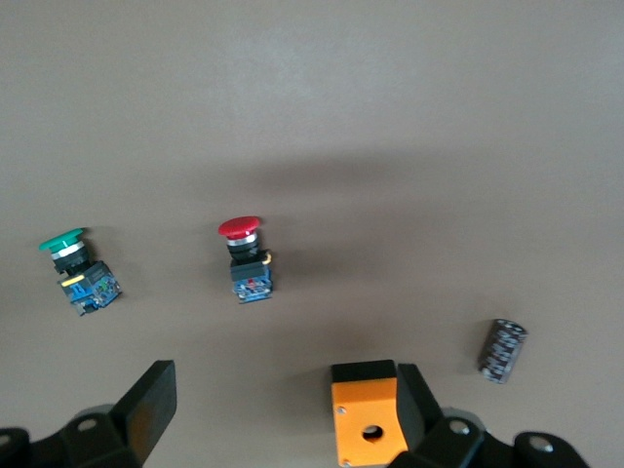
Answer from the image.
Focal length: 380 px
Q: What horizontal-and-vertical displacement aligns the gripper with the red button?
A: 5.8 cm left, then 4.5 cm up
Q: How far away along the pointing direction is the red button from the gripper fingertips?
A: About 18.9 cm
